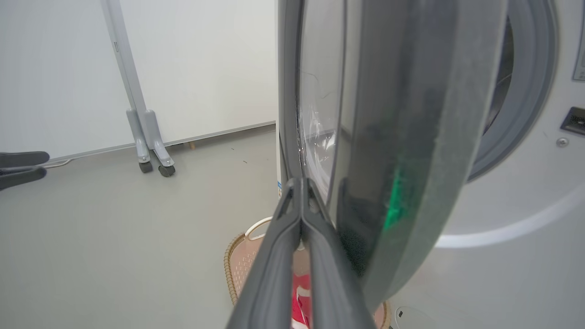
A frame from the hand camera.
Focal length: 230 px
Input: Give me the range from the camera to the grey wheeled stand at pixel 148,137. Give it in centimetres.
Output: 95.5 centimetres
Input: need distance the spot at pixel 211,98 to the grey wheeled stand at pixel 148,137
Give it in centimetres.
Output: 33.1 centimetres
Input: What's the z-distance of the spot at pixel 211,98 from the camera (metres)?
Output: 1.072 metres
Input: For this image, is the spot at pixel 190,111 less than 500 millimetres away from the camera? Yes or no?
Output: no
